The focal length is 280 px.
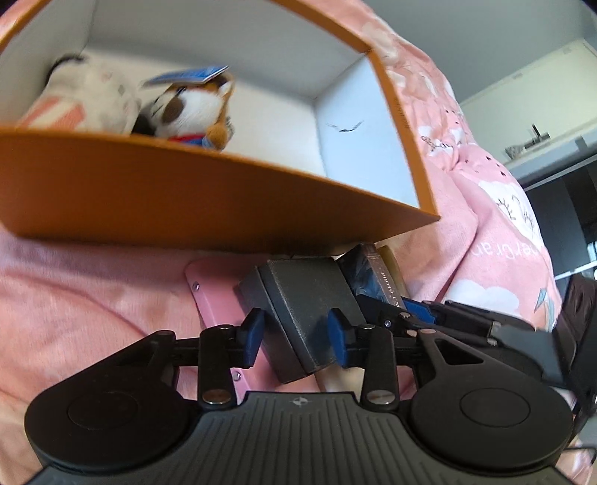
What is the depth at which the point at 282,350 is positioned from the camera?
0.522ft

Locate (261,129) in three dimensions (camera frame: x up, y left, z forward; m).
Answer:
(0.124, 0.038, 0.265)

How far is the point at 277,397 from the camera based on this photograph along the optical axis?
61 mm

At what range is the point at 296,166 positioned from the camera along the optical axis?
282mm

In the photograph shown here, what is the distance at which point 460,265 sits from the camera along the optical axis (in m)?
0.29

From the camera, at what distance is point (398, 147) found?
242mm

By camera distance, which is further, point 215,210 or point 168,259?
point 168,259

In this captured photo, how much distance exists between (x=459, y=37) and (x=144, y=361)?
2.45 meters

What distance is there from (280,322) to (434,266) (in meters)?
0.20

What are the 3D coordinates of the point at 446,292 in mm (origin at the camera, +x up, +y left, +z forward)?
(-46, -163, 277)

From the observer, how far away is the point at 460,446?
0.127 feet

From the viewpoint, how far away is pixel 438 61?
163.4cm

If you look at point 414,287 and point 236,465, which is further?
point 414,287

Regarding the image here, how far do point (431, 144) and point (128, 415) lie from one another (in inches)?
28.01

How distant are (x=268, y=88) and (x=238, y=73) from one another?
0.140 feet

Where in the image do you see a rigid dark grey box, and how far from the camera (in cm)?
[309, 298], 16.8 cm

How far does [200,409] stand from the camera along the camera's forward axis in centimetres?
5.7

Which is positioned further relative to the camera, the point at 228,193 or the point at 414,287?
the point at 414,287
